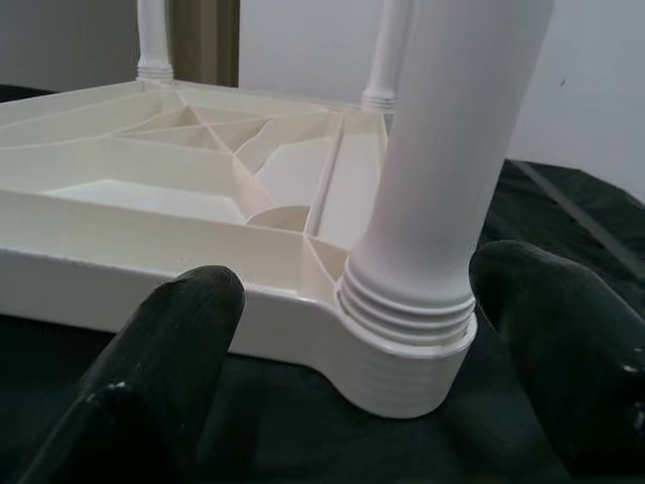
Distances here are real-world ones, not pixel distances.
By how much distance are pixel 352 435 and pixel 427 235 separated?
0.243 ft

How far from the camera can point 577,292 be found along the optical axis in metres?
0.068

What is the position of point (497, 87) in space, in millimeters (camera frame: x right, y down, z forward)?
(44, -37, 101)

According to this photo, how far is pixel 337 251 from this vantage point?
162 millimetres

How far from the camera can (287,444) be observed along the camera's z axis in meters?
0.134

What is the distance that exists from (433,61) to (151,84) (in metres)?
0.519

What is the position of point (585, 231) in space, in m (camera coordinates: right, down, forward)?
(0.244, -0.006, 0.375)

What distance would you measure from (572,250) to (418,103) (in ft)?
0.943

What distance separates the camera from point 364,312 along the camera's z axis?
13.4 cm

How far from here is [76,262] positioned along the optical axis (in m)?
0.148

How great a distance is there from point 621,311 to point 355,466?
97 mm

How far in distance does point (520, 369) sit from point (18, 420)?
5.88 inches

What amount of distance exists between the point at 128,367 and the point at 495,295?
73 mm

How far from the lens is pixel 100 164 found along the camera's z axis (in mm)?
282

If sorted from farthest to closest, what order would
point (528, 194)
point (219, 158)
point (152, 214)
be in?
1. point (528, 194)
2. point (219, 158)
3. point (152, 214)

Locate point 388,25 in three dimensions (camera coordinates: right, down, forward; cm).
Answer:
(8.5, -27.1, 51.9)

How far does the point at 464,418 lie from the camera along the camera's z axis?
0.149 metres

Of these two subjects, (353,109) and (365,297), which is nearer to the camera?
(365,297)

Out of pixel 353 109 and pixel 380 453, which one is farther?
pixel 353 109

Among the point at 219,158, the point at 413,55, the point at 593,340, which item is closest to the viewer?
the point at 593,340

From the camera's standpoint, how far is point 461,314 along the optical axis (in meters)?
0.128

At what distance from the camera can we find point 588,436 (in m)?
0.062
